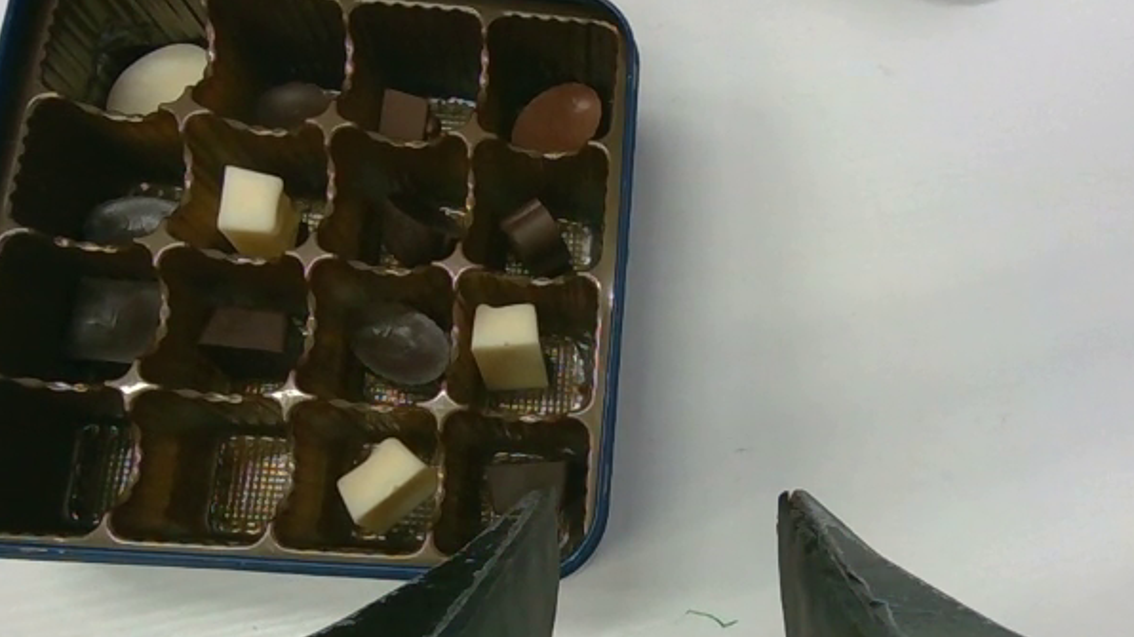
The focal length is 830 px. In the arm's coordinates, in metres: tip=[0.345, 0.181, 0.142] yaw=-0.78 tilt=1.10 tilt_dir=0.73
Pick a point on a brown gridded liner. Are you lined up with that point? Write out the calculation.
Brown gridded liner: at (166, 457)
Spot straight below the gripper: (625, 545)
Error right in the image ≈ -0.139 m
Error up in the image ≈ 0.024 m
Image right, in the arm's axes = (cos(yaw), sin(yaw)) = (cos(-0.78), sin(-0.78)) = (0.711, -0.703)
Image up, in the arm's axes = (-sin(yaw), cos(yaw)) = (0.703, 0.711)
Move = error right · image right + error up · image up = -0.139 · (0.711, -0.703) + 0.024 · (0.703, 0.711) = (-0.082, 0.115) m
Target = tip + move = (0.345, 0.181) + (-0.082, 0.115) = (0.263, 0.296) m
Length of the move = √((-0.082)² + 0.115²) = 0.141 m
Lined up (within 0.02 m)? 0.141 ≥ 0.02, so no
